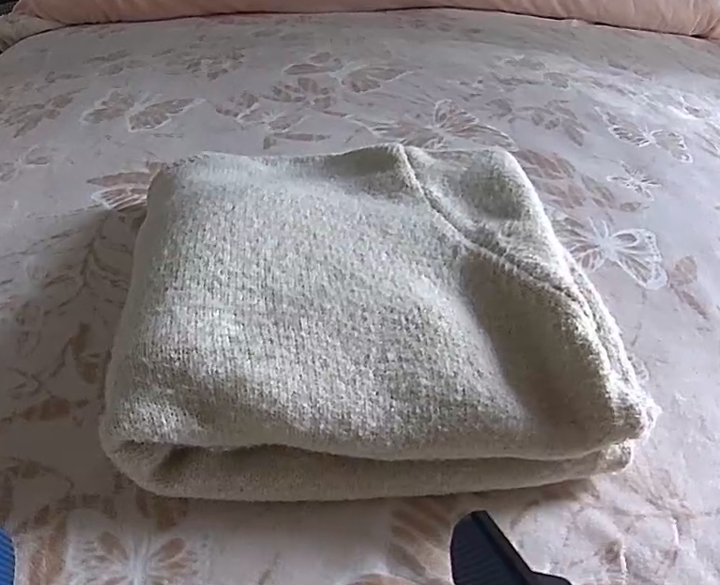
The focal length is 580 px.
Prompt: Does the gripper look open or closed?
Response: It looks open.

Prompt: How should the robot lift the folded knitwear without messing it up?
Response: Support it from underneath and lift it slowly so that it stays folded and the knit doesn't snag.

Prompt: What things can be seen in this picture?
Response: A folded cream knitted garment, a bed cover with a butterfly and leaf pattern, pink fabric at the far edge, and a dark piece and a bit of blue at the bottom edge.

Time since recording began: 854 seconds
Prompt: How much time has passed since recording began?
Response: 854 seconds have passed since recording began.

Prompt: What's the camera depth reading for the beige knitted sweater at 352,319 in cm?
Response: About 25.0 centimetres.

